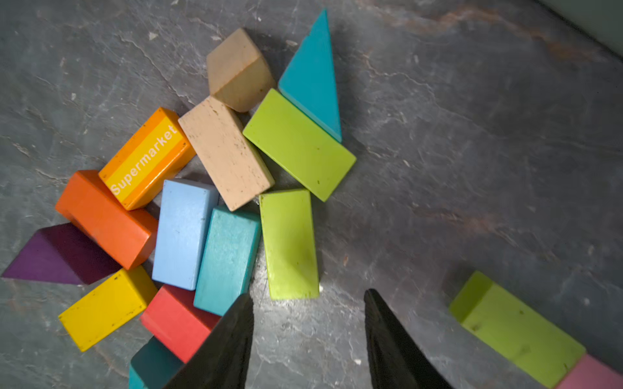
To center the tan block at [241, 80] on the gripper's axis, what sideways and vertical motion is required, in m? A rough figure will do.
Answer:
0.03 to the left and 0.08 up
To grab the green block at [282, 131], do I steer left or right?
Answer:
left
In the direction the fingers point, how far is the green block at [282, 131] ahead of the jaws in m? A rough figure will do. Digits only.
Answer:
0.06
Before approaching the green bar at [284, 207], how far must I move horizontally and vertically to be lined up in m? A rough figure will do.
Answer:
0.01 to the left and 0.02 up
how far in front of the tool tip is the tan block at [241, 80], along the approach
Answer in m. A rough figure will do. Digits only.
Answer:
0.05
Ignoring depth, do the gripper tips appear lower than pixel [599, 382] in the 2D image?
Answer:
no
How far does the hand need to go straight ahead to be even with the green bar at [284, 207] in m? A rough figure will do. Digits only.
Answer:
0.05
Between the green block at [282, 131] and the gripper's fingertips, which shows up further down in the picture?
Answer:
the gripper's fingertips
